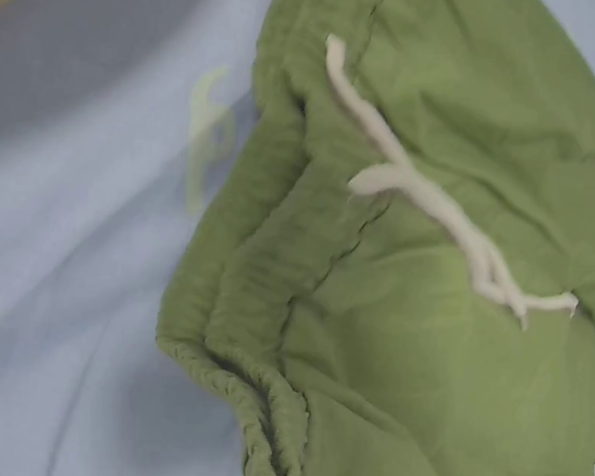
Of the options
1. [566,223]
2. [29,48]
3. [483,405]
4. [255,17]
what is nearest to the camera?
[29,48]

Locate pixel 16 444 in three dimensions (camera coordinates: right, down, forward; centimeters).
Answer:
(-9.4, 6.7, 9.9)

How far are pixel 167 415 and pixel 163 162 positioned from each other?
0.301ft

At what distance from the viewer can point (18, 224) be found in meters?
0.11

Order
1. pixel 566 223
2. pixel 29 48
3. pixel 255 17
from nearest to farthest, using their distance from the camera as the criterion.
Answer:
pixel 29 48, pixel 255 17, pixel 566 223

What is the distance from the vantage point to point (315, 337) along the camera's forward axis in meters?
0.13

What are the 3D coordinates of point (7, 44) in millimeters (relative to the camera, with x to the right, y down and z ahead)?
(-96, -69, 107)

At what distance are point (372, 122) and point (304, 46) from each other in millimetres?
38

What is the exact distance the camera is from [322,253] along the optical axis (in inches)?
5.14

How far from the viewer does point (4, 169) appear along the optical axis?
0.11m

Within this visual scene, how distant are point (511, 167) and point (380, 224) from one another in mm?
112

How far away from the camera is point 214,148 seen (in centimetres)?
14.4

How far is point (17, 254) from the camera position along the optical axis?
10.7cm

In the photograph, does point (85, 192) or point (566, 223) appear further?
point (566, 223)

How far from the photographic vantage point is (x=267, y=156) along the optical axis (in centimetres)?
13.3

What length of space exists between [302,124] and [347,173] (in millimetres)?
26

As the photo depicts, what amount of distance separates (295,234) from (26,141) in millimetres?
94

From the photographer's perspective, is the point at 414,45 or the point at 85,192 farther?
the point at 414,45

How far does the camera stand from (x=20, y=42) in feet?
0.36

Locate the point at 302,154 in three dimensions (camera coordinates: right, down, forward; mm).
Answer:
(2, -29, 135)

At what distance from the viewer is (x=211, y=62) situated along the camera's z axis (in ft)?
0.48

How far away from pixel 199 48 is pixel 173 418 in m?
0.14
